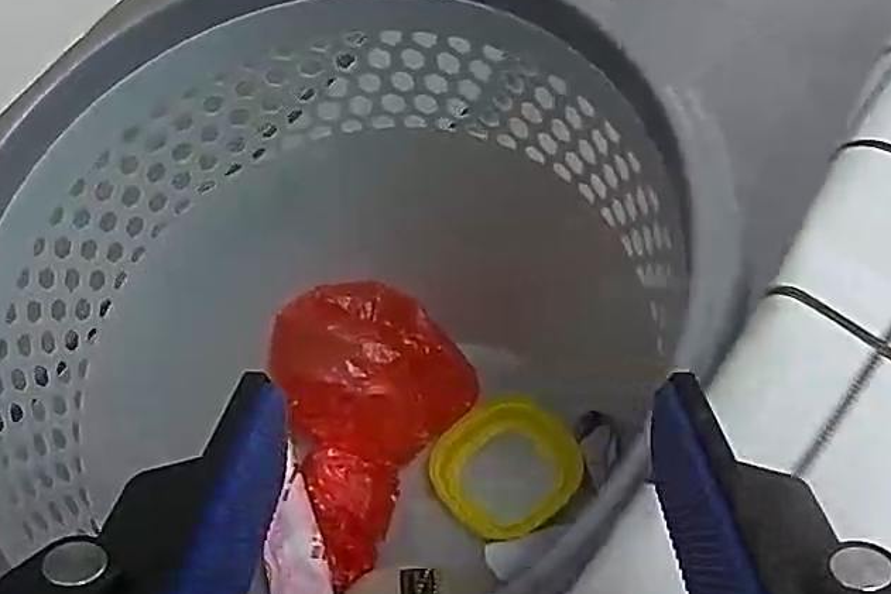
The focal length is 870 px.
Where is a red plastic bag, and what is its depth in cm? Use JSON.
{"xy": [373, 380], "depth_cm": 40.9}
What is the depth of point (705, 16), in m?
1.233
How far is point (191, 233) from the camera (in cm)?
37.1
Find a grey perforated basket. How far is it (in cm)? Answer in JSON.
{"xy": [444, 124], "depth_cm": 35.6}
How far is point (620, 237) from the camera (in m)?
0.315
